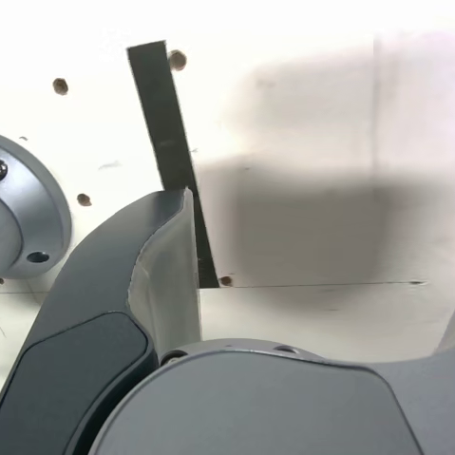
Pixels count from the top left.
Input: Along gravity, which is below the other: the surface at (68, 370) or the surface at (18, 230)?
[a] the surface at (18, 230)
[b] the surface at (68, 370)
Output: [a]
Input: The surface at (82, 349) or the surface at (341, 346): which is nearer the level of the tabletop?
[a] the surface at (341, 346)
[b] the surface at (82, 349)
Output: [a]
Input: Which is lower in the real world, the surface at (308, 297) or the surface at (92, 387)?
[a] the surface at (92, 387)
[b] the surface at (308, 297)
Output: [b]
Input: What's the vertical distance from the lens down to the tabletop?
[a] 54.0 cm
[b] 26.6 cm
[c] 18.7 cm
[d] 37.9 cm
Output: [c]
